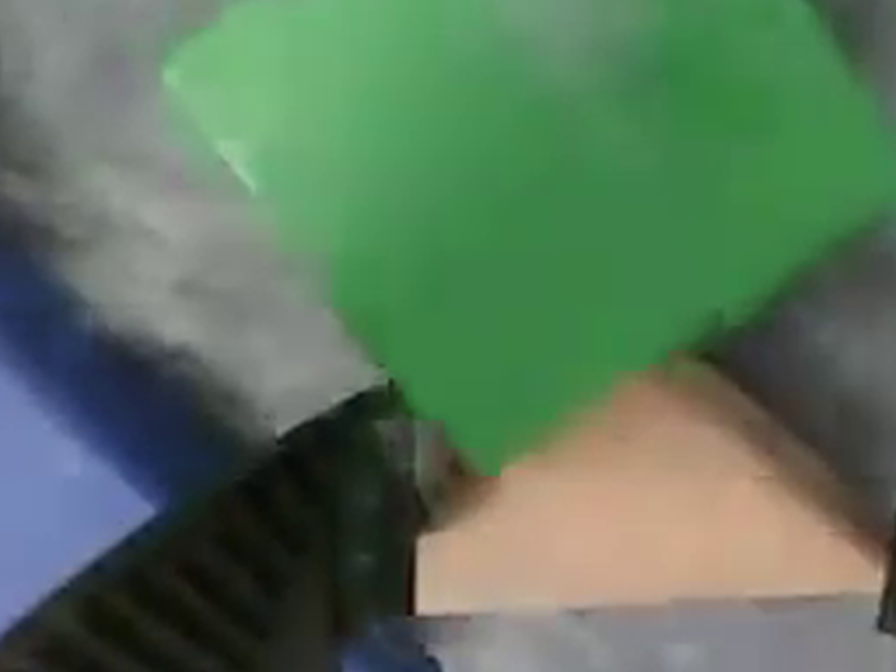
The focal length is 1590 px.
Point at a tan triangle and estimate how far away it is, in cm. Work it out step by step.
Pixel: (642, 540)
Edge pixels: (455, 495), (836, 478)
Span in pixels = √((836 - 455)² + (495 - 478)²) = 381 px
Actual span ≈ 2.8 cm
Distance from the camera = focal length · actual span / span in pixels = 1590 · 2.8 / 381 = 11.7 cm
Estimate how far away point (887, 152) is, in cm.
9.9
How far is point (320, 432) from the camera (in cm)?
11.3
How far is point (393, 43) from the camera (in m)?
0.097
